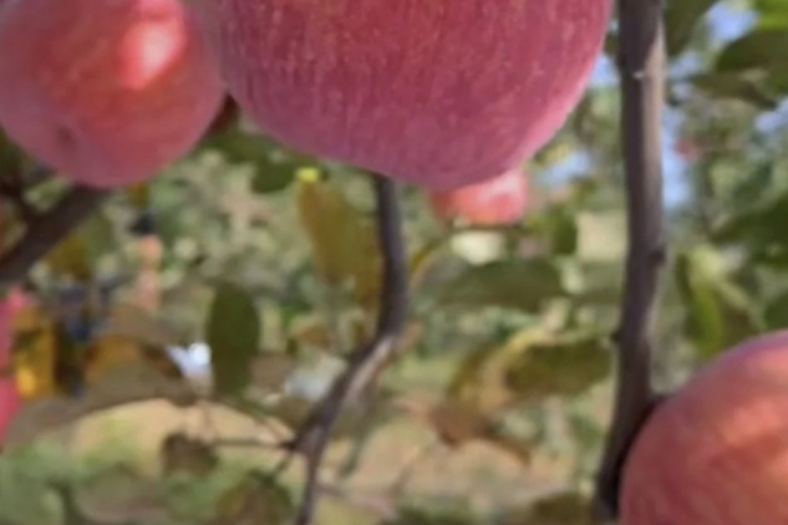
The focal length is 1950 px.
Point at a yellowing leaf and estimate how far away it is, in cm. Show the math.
Position in the image: (339, 236)
Edges: (301, 169), (375, 300)
Span in pixels = sqrt((375 - 301)^2 + (300 - 169)^2) = 150 px
Actual span: about 5.1 cm
Depth = focal length * actual span / span in pixels = 1950 * 5.1 / 150 = 66.3 cm
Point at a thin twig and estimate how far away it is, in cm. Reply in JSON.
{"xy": [640, 200], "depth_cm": 49.4}
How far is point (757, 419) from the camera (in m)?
0.48
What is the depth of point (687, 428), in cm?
48.4
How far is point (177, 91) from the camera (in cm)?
55.0
